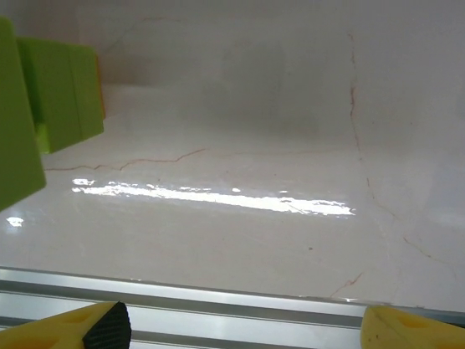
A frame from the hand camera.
To get the square lime-green brick at (8, 169) to the small green brick at (83, 58), which way does it have to go in the frame: down or up?
up
Against the square lime-green brick at (8, 169), is the small green brick at (83, 58) nearer to or farther from the camera? Reply closer or farther.
farther
If we want the gripper farther from the square lime-green brick at (8, 169), do we nudge it right or left?
right
Looking at this photo, which direction (right or left) should the gripper shift to line up with the small green brick at (83, 58)?
left
